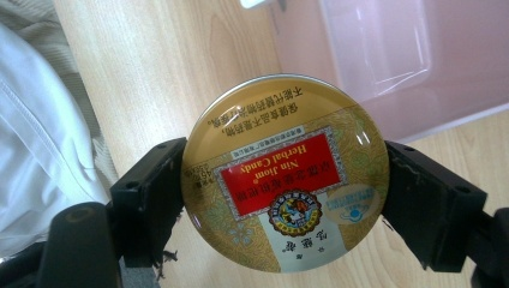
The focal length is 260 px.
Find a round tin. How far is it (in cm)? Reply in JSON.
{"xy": [285, 166], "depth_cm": 8.0}
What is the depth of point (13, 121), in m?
0.256
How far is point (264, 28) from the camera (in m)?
0.234
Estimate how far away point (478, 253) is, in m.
0.063
